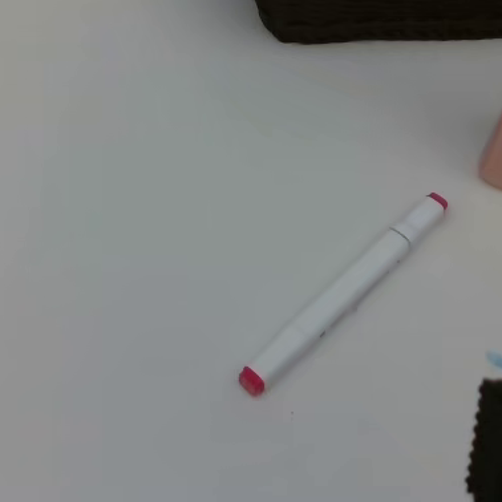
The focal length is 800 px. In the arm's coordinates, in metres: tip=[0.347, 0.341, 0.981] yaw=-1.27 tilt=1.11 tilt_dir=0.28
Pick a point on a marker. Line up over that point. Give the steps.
Marker: pixel (341, 296)
Going straight down, the gripper lands: below the image
Offset right in the image: about 0.081 m
Offset up in the image: about 0.180 m
Image right, in the arm's axes = (cos(yaw), sin(yaw)) = (cos(-1.27), sin(-1.27)) = (0.296, -0.955)
Image up, in the arm's axes = (-sin(yaw), cos(yaw)) = (0.955, 0.296)
Move = offset right * image right + offset up * image up = 0.081 * (0.296, -0.955) + 0.180 * (0.955, 0.296) = (0.196, -0.024) m
Target = tip + move = (0.347, 0.341) + (0.196, -0.024) = (0.543, 0.317) m
Distance to move = sqrt(0.196^2 + (-0.024)^2) = 0.197 m
Lined up to begin with (within 0.02 m)? 0.197 >= 0.02, so no
